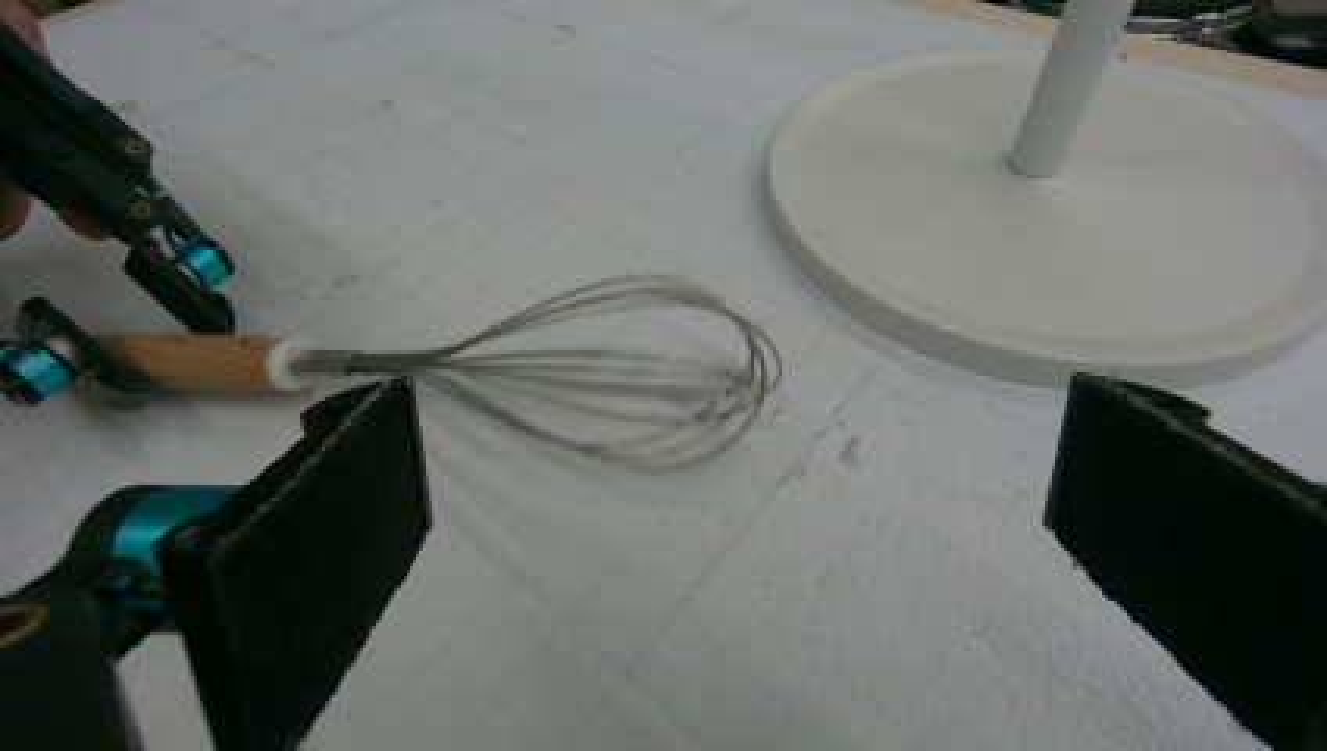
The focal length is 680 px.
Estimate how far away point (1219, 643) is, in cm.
6.8
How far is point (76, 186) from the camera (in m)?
0.21
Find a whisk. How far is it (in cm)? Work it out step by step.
Location: (636, 405)
Endpoints: (136, 372), (780, 372)
Apparent size = 780 − 136 = 644 px
True size ≈ 21.0 cm
Distance from the camera = focal length × true size ÷ apparent size = 680 × 21.0 ÷ 644 = 22.2 cm
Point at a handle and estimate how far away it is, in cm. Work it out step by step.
Location: (186, 364)
Endpoints: (123, 364), (289, 364)
Apparent size = 289 − 123 = 166 px
True size ≈ 5.6 cm
Distance from the camera = focal length × true size ÷ apparent size = 680 × 5.6 ÷ 166 = 22.9 cm
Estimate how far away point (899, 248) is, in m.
0.24
